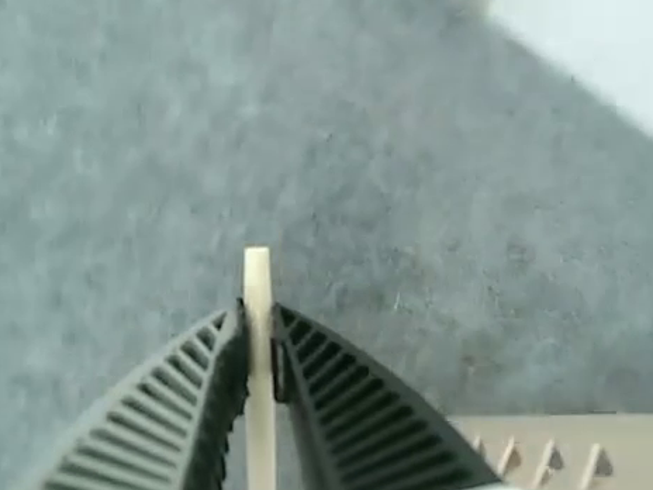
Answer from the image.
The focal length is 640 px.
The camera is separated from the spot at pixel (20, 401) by 21.5 centimetres.
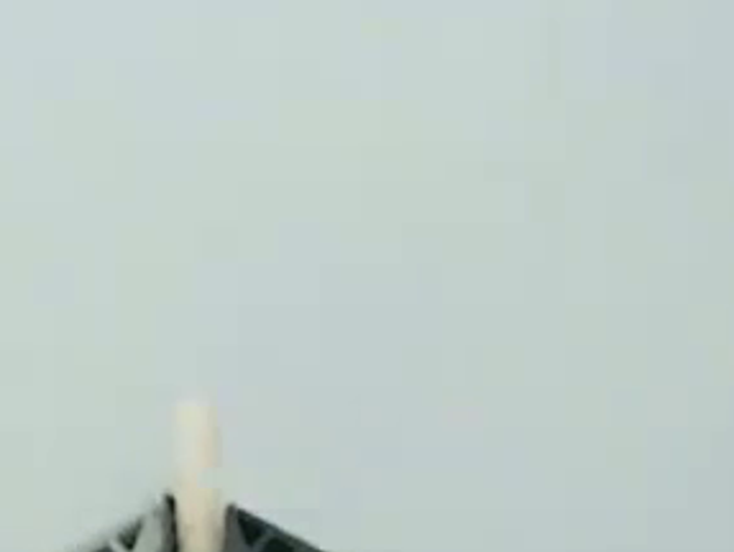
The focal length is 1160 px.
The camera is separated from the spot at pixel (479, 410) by 39.8 centimetres.
